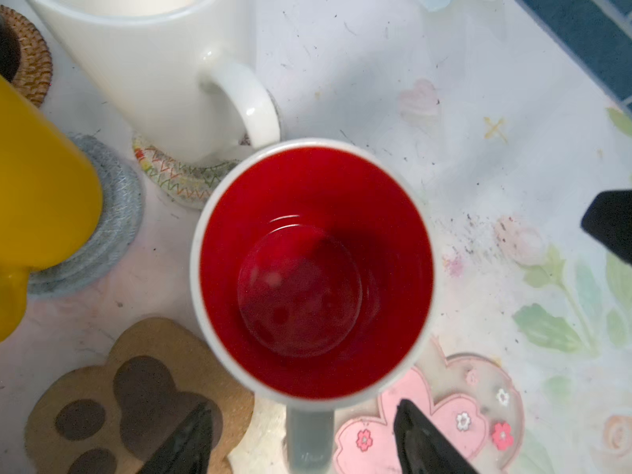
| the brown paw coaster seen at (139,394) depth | 14.1 centimetres |
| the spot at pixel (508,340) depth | 19.0 centimetres |
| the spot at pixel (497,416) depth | 17.4 centimetres |
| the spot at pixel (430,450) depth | 6.6 centimetres |
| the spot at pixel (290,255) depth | 16.7 centimetres |
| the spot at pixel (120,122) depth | 19.0 centimetres |
